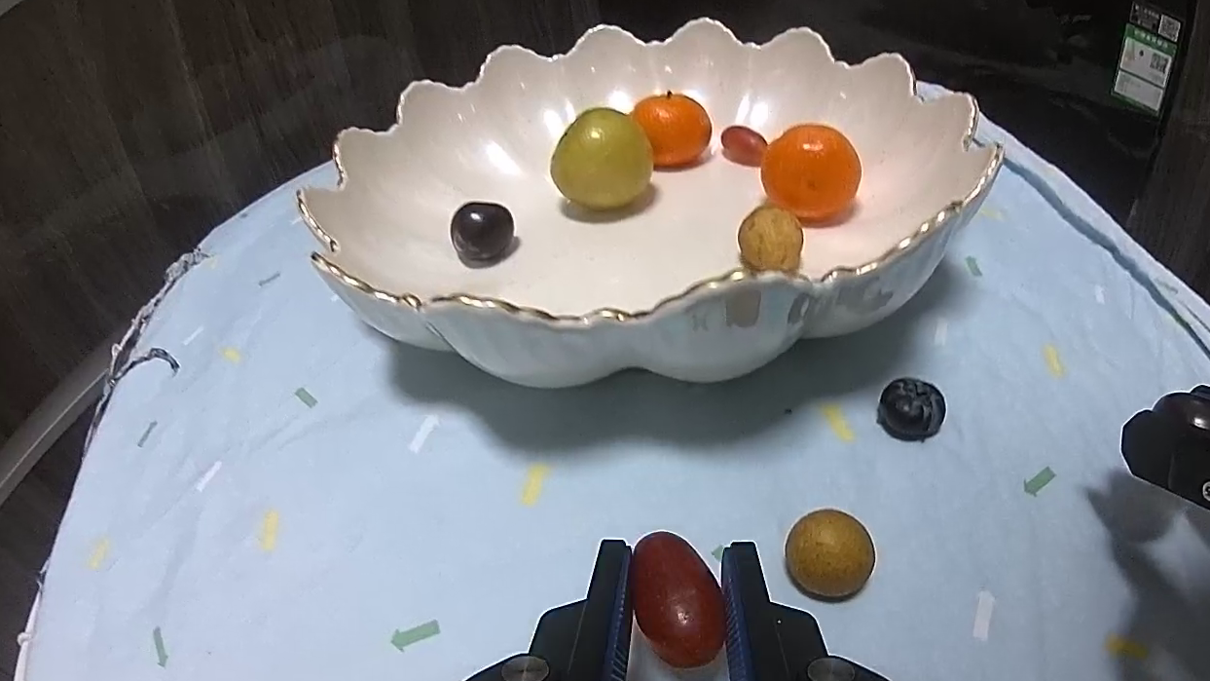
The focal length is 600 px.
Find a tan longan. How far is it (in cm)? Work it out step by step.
Pixel: (771, 238)
Edge pixels: (738, 236), (803, 238)
Size in pixels = √((803 - 738)² + (238 - 236)²) = 65 px
Physical size ≈ 2.5 cm
Distance = focal length · physical size / size in pixels = 600 · 2.5 / 65 = 23.1 cm
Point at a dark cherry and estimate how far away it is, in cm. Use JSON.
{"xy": [481, 230], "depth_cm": 24.0}
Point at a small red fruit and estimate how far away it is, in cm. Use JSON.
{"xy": [745, 140], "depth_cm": 29.3}
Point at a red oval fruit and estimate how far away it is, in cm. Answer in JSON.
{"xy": [676, 610], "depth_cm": 10.9}
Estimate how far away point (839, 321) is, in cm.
16.5
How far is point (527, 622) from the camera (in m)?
0.149
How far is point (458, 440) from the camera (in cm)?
19.2
